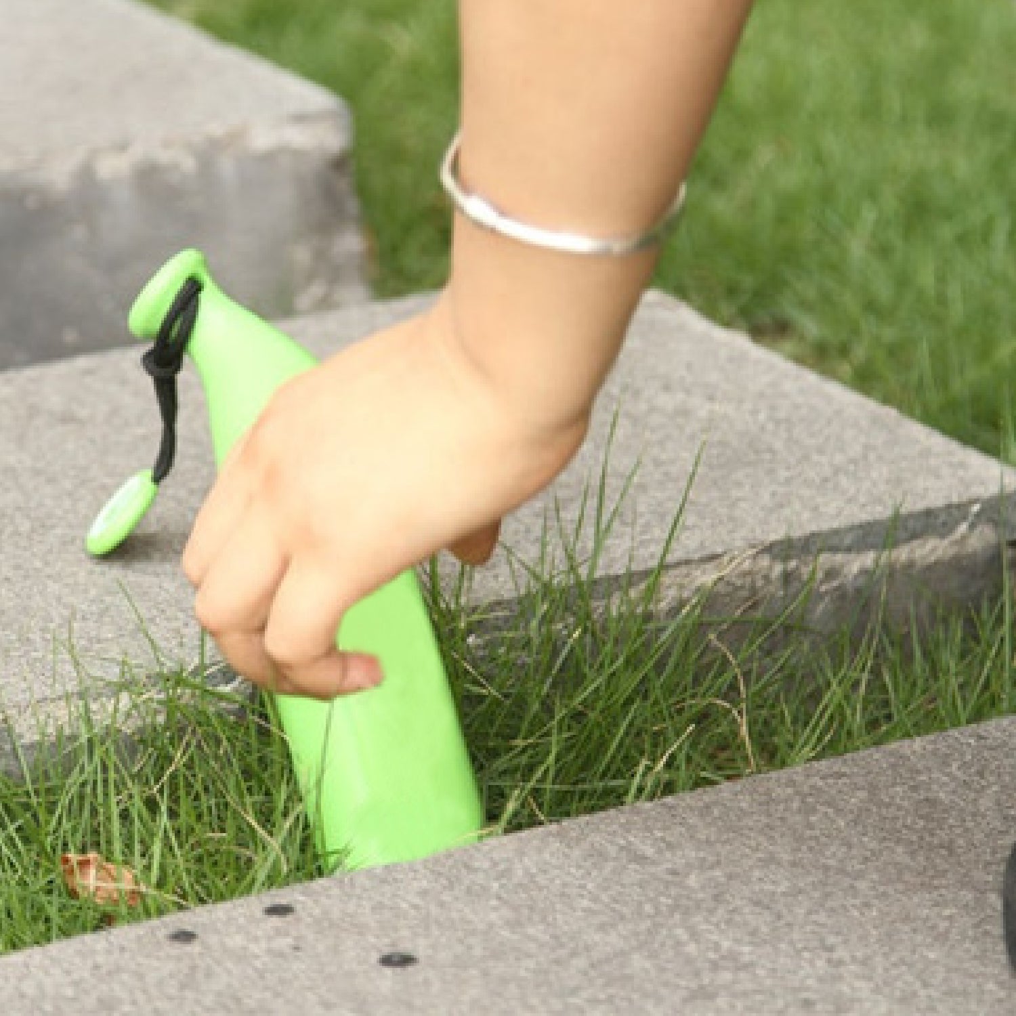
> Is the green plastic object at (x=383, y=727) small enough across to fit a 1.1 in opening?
no
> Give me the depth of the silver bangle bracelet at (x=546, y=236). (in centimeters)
78.7 cm
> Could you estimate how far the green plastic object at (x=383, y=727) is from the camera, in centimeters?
102.7 cm
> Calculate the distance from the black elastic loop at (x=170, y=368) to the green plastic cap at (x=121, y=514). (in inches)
3.5 in
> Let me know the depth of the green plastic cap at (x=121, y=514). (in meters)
1.165 m
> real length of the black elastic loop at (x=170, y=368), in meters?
0.065 m
